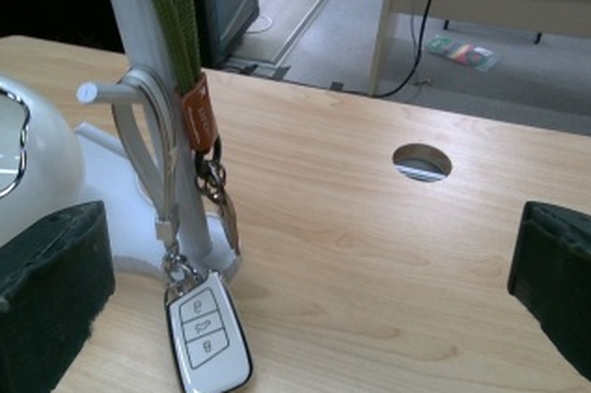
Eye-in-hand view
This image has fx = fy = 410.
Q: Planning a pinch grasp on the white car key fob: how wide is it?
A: 3.5 cm.
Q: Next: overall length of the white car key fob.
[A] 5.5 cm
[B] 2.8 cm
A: [A]
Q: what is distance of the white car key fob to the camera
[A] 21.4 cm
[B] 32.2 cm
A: [A]
